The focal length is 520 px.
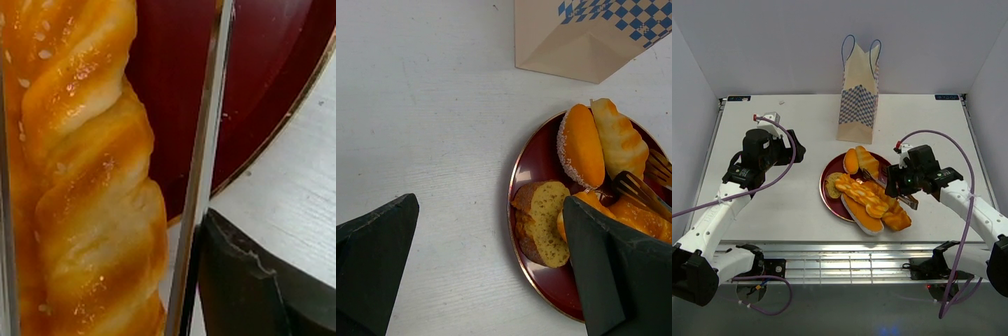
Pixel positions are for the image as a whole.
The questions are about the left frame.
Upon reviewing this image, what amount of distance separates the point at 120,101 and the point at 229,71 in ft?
0.174

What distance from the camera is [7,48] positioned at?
0.178 m

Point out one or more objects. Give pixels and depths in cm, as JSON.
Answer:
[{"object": "twisted loaf", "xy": [77, 167], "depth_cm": 17.8}]

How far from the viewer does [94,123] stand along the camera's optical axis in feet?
0.580

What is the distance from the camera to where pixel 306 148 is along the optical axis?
0.221 meters

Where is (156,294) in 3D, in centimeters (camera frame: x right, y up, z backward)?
(-0.4, -4.6, -18.9)

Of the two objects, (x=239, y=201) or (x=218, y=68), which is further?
(x=239, y=201)

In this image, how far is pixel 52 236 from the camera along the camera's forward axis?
181 millimetres

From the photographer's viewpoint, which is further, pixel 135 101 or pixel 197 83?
pixel 197 83

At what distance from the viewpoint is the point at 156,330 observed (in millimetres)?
192

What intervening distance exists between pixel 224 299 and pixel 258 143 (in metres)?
0.097

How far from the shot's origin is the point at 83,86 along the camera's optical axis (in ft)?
0.565

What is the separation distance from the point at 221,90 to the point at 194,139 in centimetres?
2.3

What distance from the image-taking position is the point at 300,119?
8.59 inches

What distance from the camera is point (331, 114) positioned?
0.708 ft

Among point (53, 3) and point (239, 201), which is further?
point (239, 201)

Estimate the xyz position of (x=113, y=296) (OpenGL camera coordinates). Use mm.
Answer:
(-19, -45, -181)

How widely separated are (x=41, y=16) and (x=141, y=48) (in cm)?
5.2
